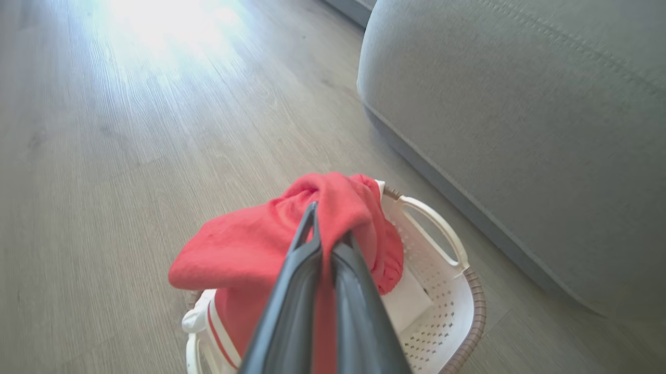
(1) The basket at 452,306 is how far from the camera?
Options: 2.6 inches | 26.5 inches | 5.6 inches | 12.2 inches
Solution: 12.2 inches
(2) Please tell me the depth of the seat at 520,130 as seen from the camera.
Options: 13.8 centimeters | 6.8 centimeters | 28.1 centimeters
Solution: 28.1 centimeters
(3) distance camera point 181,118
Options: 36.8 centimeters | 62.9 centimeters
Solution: 62.9 centimeters
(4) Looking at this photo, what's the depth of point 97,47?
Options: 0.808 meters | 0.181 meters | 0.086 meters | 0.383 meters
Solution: 0.808 meters
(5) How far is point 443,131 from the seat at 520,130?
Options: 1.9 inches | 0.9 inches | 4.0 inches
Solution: 4.0 inches
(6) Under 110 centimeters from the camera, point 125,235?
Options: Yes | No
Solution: Yes
